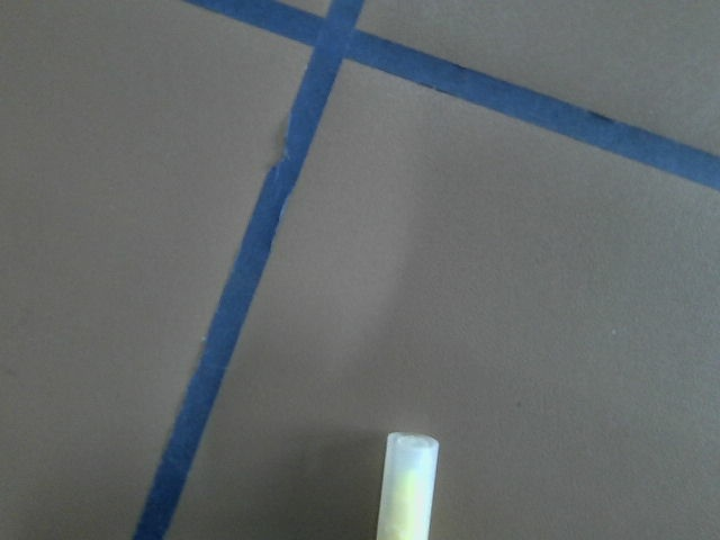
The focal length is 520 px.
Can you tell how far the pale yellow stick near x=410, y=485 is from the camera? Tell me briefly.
I'd estimate 6.2 inches.

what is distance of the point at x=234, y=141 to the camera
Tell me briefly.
Roughly 6.7 inches from the viewpoint.

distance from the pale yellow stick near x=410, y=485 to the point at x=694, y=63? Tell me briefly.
That's roughly 6.3 inches.

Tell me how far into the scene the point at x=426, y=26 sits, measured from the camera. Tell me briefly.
The depth is 6.7 inches.

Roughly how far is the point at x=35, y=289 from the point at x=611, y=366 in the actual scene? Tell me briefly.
Estimated: 7.5 inches.

